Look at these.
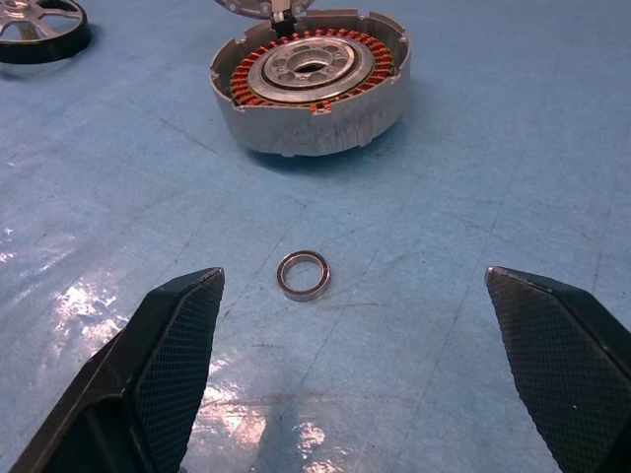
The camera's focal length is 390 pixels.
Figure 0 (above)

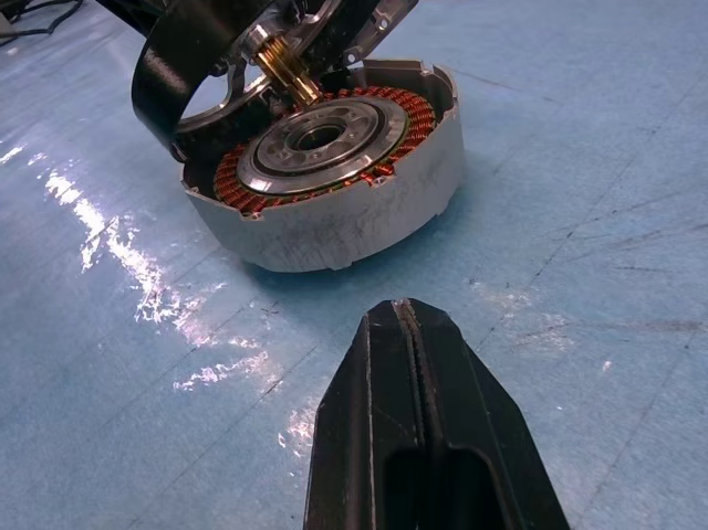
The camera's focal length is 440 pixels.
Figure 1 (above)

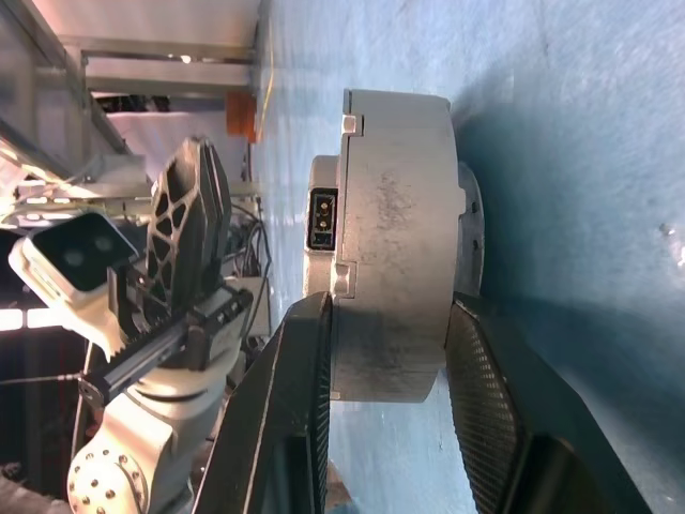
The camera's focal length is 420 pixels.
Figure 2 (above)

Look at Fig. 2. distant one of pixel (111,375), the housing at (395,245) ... Pixel (111,375).
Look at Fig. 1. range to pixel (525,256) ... 13 cm.
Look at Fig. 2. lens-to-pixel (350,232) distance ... 9 cm.
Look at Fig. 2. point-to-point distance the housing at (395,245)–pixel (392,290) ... 1 cm.
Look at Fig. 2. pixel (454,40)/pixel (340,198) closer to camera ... Pixel (340,198).
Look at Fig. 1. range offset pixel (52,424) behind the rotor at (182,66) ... 2 cm.
